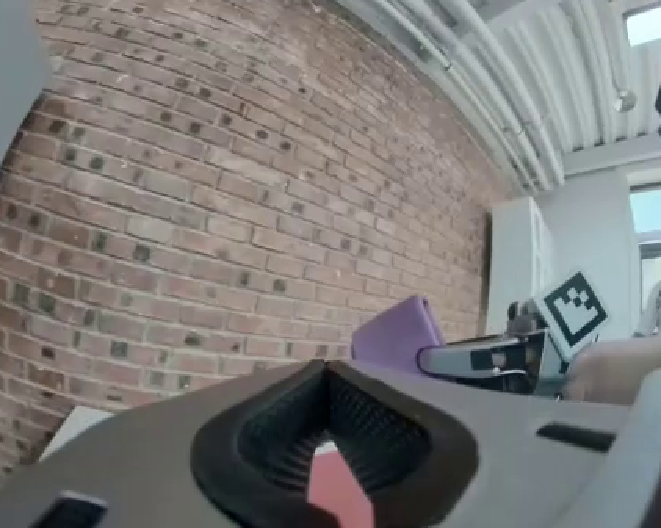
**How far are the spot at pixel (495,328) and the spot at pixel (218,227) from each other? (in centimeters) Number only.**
153.2

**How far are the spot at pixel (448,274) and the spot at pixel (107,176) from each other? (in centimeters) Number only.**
138.1

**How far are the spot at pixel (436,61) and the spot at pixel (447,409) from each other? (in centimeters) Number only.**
173.0

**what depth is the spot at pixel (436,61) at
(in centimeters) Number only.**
107.9

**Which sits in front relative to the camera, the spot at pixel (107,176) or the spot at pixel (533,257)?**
spot at pixel (107,176)

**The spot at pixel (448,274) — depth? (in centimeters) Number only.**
114.9

